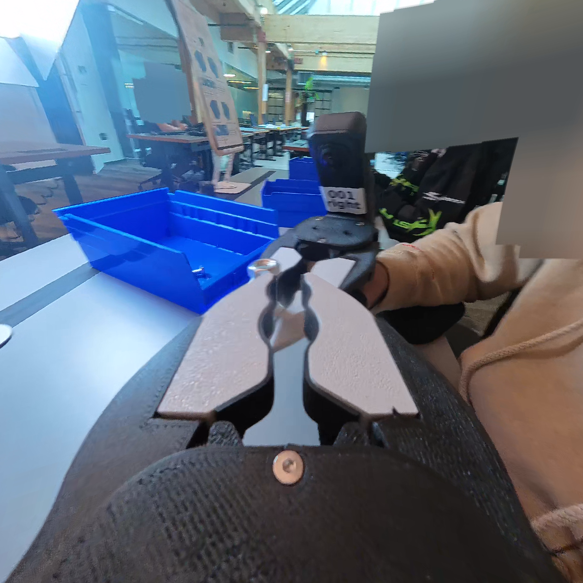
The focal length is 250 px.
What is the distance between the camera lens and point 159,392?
6.8 cm

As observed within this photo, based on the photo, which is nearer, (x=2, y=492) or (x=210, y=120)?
(x=2, y=492)

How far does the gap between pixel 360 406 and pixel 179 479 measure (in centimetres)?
4.3

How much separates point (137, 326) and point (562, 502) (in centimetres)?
42.9

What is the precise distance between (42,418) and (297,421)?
23.5 cm

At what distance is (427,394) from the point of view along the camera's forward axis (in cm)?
6.8

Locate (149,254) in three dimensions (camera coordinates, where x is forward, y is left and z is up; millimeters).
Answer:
(333, 187, 49)

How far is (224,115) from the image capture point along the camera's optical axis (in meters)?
1.043

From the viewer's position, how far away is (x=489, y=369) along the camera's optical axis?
24.2 centimetres

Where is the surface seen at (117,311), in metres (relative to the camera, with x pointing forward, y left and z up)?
(0.359, 0.248, -0.029)

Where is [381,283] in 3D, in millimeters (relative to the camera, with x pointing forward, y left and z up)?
(292, -103, 9)

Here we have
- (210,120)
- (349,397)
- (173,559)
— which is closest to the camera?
(173,559)

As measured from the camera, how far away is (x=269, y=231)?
476mm

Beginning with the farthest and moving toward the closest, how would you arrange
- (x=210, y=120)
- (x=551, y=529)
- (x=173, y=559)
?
1. (x=210, y=120)
2. (x=551, y=529)
3. (x=173, y=559)

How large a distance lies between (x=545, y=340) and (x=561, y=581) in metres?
0.234

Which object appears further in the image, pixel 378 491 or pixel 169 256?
pixel 169 256

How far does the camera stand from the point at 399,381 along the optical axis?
7.2 cm

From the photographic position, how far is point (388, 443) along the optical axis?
0.190 feet

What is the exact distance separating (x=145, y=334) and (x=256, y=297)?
285 mm

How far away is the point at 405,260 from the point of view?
12.25 inches

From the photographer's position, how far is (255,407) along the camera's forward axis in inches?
2.78

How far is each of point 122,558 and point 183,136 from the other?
12.151ft

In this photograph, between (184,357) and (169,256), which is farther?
(169,256)
